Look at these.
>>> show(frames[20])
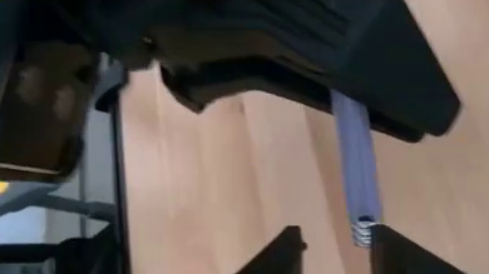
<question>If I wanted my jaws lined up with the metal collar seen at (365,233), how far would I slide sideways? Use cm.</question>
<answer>0.6 to the right</answer>
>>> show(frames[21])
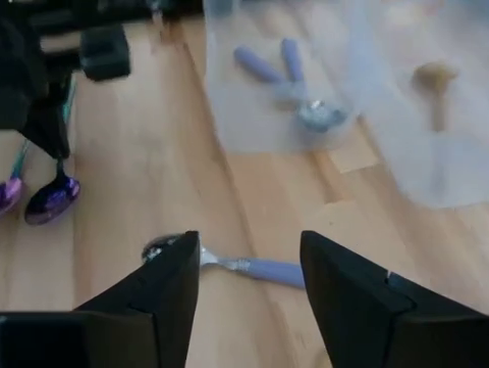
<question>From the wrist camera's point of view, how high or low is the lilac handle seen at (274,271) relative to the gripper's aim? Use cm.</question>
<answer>8.8 down</answer>
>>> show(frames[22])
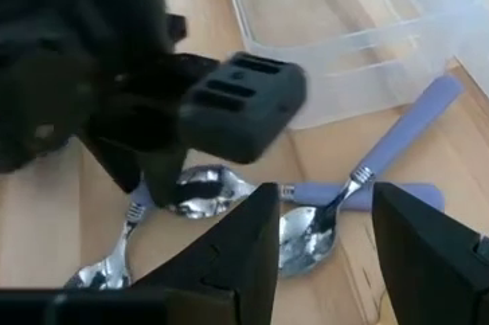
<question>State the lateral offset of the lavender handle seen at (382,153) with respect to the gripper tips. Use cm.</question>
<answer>4.6 to the right</answer>
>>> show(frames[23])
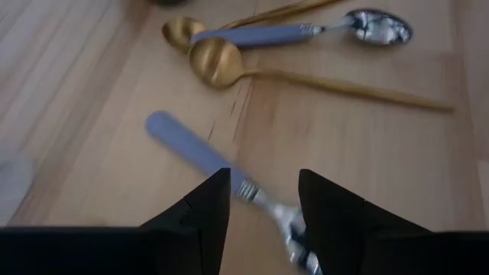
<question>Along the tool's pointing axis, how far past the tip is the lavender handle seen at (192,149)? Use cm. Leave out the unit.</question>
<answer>4.5</answer>
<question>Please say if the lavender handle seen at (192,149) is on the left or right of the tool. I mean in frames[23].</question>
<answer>left</answer>
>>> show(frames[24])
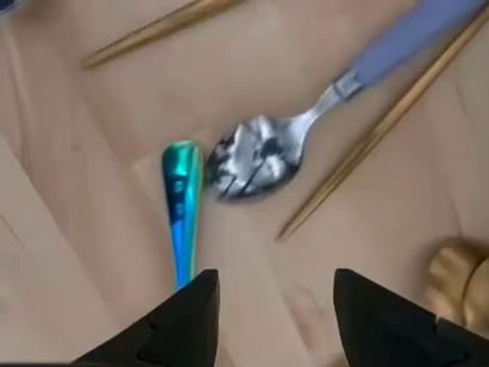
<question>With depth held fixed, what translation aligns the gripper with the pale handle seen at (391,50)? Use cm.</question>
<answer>4.8 to the right / 6.4 up</answer>
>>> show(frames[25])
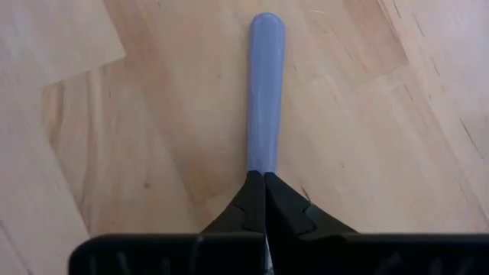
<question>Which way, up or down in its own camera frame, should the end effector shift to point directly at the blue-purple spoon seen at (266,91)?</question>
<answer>up</answer>
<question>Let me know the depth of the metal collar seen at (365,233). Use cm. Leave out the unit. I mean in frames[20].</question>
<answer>10.7</answer>
